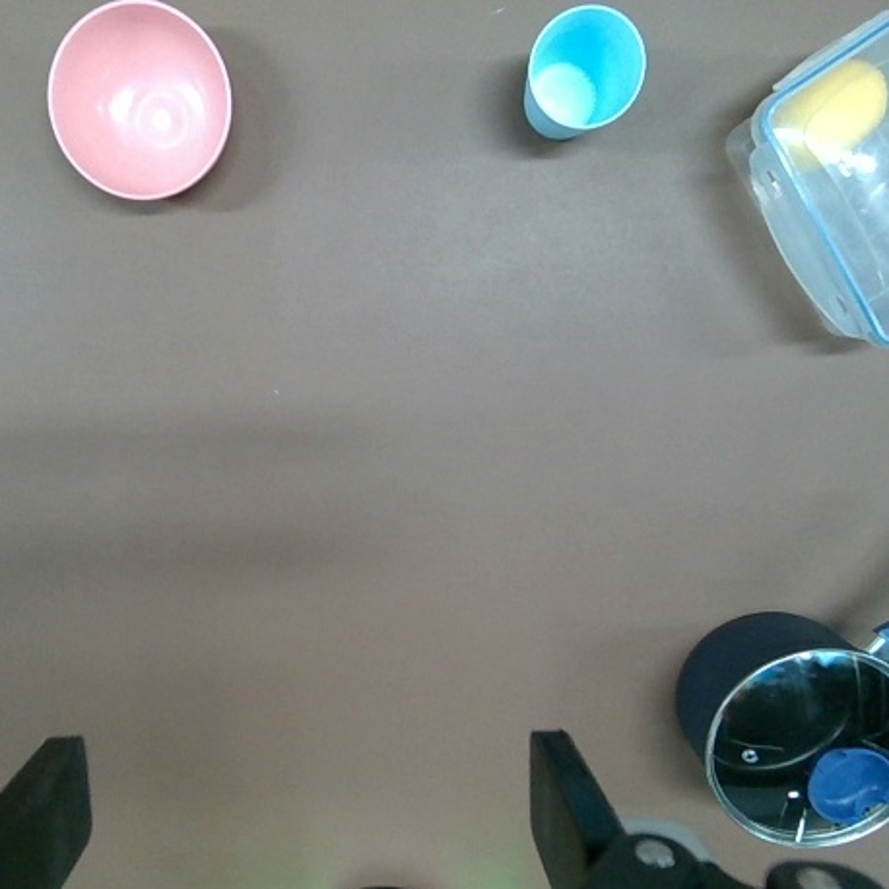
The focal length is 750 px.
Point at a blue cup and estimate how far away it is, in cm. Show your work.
Position in the image: (587, 57)
Endpoints: (528, 71), (645, 71)
Apparent size = 645 - 528 = 117 px
Physical size ≈ 8.6 cm
Depth = focal length * physical size / apparent size = 750 * 8.6 / 117 = 55.1 cm
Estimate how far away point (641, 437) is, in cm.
62.1
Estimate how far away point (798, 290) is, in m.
0.591
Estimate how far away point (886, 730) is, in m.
0.601
